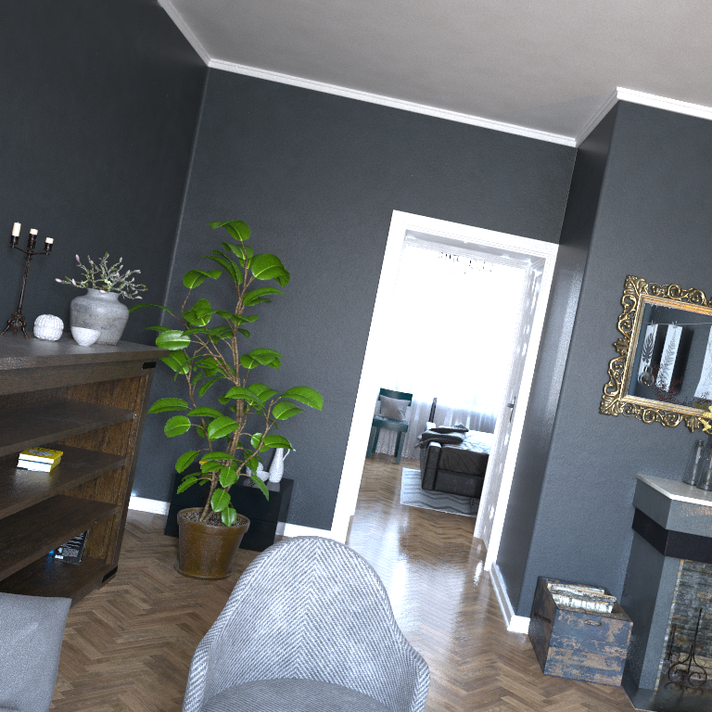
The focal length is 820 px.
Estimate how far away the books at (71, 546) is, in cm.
400.4
